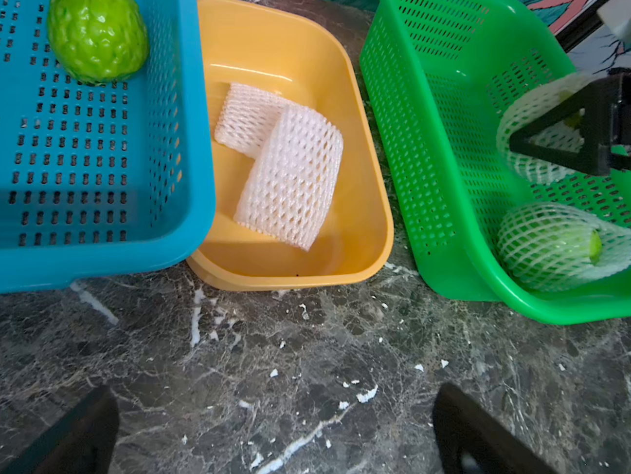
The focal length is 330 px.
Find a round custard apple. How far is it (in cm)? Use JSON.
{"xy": [97, 32], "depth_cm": 23.9}
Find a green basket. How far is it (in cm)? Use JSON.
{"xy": [457, 50], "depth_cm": 46.2}
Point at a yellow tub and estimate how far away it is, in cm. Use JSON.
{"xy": [266, 48], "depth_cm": 33.2}
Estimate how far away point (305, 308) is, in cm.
27.0
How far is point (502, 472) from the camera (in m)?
0.068
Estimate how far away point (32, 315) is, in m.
0.210
